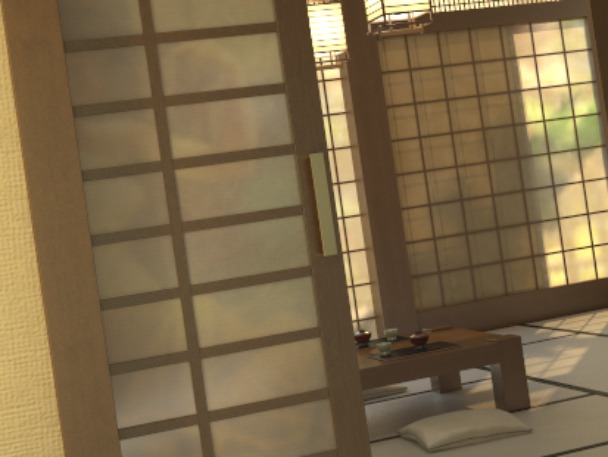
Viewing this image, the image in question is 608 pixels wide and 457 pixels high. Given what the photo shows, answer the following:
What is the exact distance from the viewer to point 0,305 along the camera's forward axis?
349cm

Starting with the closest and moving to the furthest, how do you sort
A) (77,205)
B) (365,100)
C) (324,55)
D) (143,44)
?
(77,205) → (143,44) → (324,55) → (365,100)

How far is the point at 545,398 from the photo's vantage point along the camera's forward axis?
21.2 feet

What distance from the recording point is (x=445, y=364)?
6165 mm

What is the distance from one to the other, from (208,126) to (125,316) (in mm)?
584

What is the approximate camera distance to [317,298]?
384 centimetres

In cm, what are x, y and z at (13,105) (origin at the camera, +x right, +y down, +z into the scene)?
(-76, -33, 350)

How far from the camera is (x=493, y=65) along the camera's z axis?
9672 millimetres

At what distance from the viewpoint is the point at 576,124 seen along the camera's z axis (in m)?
9.85

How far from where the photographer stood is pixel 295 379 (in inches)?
151

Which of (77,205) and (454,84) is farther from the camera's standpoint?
(454,84)

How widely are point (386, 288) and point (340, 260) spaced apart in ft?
18.0

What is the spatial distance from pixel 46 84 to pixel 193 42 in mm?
484

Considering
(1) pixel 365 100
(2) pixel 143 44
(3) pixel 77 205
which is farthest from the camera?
(1) pixel 365 100

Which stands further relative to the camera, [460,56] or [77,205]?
[460,56]

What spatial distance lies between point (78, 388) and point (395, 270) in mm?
5982

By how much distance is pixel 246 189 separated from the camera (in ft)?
12.5

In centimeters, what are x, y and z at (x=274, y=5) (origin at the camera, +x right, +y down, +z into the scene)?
(-9, -65, 382)

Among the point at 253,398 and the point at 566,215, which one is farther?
the point at 566,215

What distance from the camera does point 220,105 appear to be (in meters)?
3.78

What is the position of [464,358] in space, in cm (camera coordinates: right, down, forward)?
(76, 62, 619)

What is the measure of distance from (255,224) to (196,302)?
11.0 inches

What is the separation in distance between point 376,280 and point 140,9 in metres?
5.79
